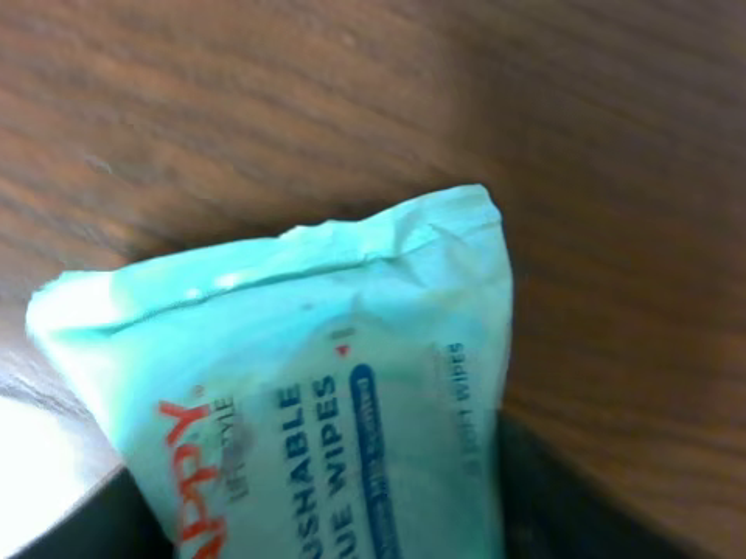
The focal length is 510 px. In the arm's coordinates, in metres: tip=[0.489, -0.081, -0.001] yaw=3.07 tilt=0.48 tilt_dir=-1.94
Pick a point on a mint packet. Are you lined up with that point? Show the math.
Mint packet: pixel (282, 364)
Where the gripper would land: (327, 462)
Offset right in the image ≈ -0.010 m
Offset up in the image ≈ 0.021 m
Image right, in the arm's axes = (cos(yaw), sin(yaw)) = (cos(3.07), sin(3.07)) = (-0.997, 0.072)
Image up, in the arm's axes = (-sin(yaw), cos(yaw)) = (-0.072, -0.997)
Move = offset right × image right + offset up × image up = -0.010 × (-0.997, 0.072) + 0.021 × (-0.072, -0.997) = (0.008, -0.022) m
Target = tip + move = (0.489, -0.081) + (0.008, -0.022) = (0.497, -0.103) m
Length of the move = √(0.008² + (-0.022)²) = 0.023 m
Lined up (within 0.02 m)? 0.023 ≥ 0.02, so no
